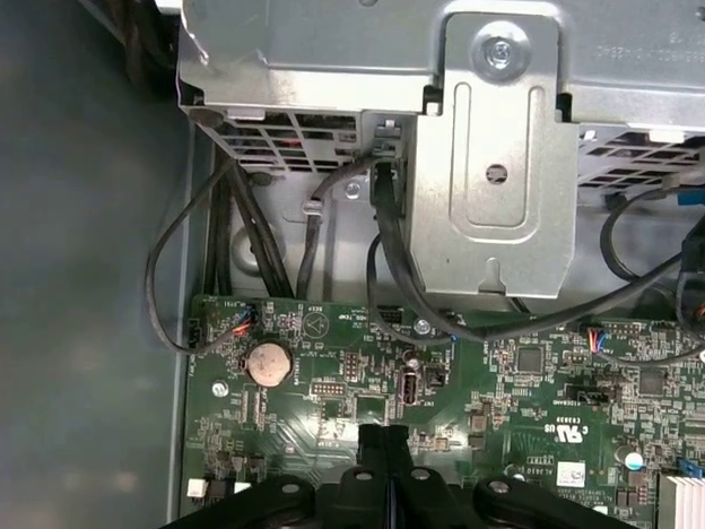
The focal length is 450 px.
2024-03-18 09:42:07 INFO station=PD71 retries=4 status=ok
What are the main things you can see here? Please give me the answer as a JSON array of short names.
["green circuit board", "coin cell battery", "black cables", "metal bracket", "vented metal housing", "black gripper", "heat sink"]
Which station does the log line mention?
The log line mentions station PD71.
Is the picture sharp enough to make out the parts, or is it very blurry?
Fairly sharp, slightly soft
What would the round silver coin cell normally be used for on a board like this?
Keeping the clock and settings powered
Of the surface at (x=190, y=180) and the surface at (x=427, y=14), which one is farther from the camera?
the surface at (x=190, y=180)
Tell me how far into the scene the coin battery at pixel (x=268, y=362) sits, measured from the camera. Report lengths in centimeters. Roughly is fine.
21 cm
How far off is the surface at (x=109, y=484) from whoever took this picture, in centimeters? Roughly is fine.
15 cm
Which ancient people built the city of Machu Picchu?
Machu Picchu was built by the Inca.
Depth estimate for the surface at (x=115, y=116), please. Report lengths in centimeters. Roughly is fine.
14 cm
